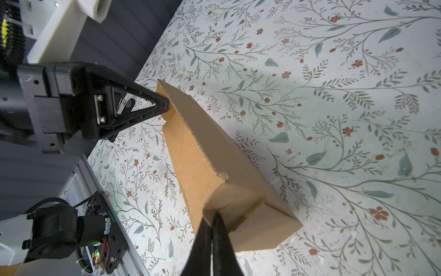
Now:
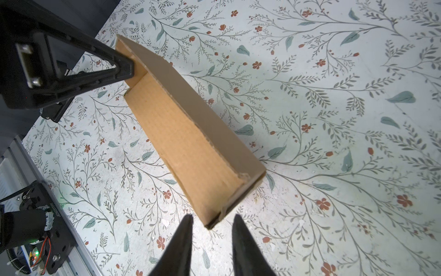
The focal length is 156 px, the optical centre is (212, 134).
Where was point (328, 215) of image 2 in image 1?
[387, 226]
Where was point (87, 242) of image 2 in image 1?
[137, 246]
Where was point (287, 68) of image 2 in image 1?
[319, 73]
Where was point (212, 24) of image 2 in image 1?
[239, 44]
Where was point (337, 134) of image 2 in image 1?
[387, 135]
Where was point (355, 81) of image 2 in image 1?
[402, 77]
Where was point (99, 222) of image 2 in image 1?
[146, 228]
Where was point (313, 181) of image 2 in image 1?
[363, 188]
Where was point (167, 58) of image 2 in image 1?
[200, 79]
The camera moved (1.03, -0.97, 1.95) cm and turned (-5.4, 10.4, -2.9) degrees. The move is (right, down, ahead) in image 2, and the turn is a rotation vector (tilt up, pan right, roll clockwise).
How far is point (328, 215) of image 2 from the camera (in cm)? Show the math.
In image 1: (387, 226)
Lens distortion: small, but non-square pixels can throw off triangulation
Depth ≈ 21.5 cm
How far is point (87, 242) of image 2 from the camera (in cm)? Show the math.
In image 1: (137, 246)
Lens distortion: small, but non-square pixels can throw off triangulation
Depth ≈ 31.2 cm
